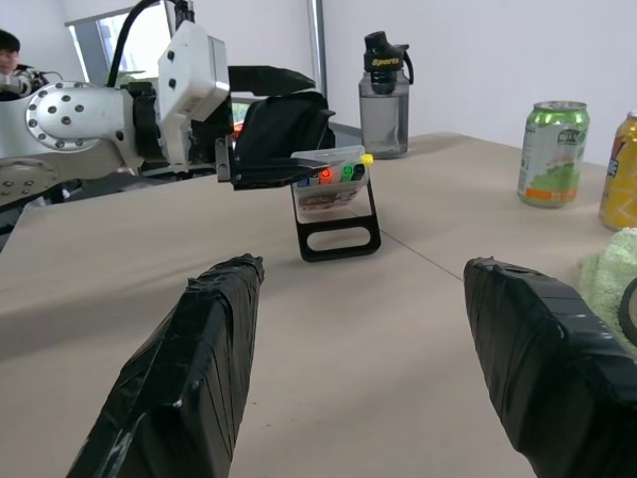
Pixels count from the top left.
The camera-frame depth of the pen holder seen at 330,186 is 378mm.
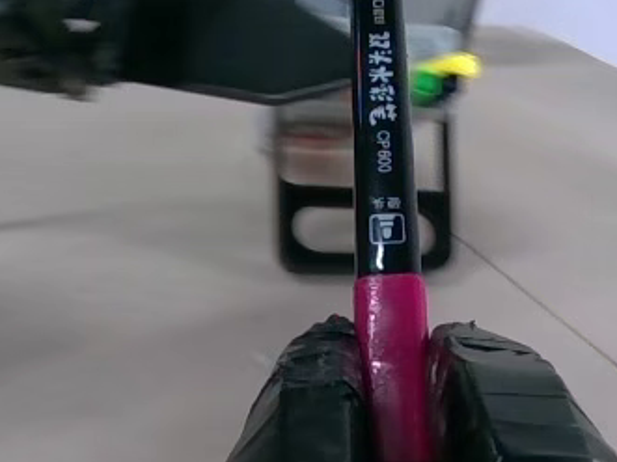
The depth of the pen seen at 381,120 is 110mm.
